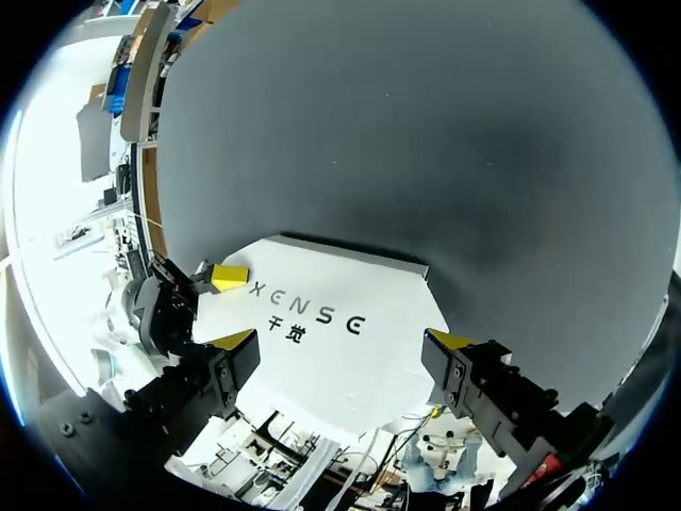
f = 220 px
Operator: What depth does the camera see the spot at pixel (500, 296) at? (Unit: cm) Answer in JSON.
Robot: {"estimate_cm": 18.8}
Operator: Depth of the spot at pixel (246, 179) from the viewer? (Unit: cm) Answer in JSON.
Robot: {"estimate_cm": 29.6}
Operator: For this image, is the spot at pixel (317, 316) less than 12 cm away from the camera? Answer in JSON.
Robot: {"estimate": false}
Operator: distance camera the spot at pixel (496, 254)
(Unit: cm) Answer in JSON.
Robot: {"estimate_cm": 18.1}
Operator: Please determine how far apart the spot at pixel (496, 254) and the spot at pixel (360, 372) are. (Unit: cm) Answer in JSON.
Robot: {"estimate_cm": 16.4}
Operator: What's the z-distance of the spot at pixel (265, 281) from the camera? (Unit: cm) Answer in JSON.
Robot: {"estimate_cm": 20.3}
